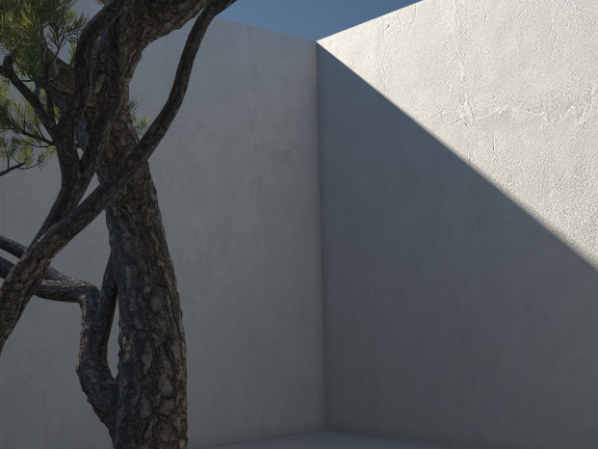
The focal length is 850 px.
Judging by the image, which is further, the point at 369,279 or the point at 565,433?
the point at 369,279

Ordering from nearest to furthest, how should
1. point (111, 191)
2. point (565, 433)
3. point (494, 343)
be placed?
point (111, 191)
point (565, 433)
point (494, 343)

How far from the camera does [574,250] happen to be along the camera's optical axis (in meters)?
4.54

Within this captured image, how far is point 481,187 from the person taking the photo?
16.4ft

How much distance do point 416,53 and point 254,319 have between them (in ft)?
6.53

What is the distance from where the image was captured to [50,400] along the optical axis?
4621mm

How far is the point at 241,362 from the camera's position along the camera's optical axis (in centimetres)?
549

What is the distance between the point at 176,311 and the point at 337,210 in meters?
4.19

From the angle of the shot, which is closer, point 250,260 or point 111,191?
point 111,191

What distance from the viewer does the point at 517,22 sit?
16.0 feet

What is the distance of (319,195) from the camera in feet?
19.9

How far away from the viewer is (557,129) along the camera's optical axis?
466cm

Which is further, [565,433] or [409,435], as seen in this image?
[409,435]

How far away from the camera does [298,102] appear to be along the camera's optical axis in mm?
6018

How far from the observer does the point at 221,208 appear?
5.50 m

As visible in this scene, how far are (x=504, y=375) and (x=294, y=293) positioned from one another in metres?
1.61

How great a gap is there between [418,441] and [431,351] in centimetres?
58

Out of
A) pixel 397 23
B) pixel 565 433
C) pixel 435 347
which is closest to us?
pixel 565 433

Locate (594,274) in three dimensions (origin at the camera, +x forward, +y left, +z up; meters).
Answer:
(4.45, -1.52, -0.26)

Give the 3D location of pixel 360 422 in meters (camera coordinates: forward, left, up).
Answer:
(5.66, -0.41, -1.33)

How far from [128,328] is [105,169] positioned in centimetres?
34

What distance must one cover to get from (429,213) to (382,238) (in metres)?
0.42

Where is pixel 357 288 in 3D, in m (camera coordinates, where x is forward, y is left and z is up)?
(5.74, -0.40, -0.43)
